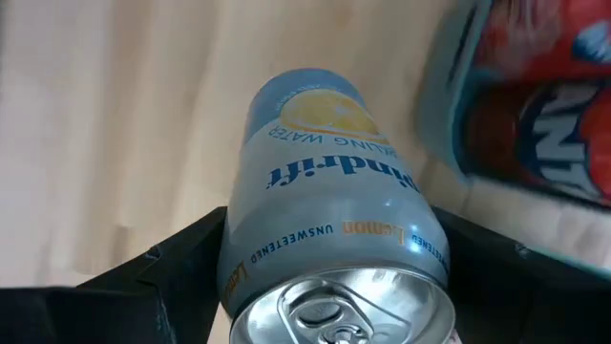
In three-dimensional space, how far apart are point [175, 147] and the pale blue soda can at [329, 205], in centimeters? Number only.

19.2

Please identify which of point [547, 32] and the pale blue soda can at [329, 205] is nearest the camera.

pale blue soda can at [329, 205]

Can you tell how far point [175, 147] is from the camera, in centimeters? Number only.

23.3

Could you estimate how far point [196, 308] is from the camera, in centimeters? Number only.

7.5

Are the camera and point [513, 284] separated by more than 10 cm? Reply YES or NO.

NO

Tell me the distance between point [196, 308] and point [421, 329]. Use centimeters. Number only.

5.9

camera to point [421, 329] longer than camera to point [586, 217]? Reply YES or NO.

NO

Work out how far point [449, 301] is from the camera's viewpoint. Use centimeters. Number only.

7.4

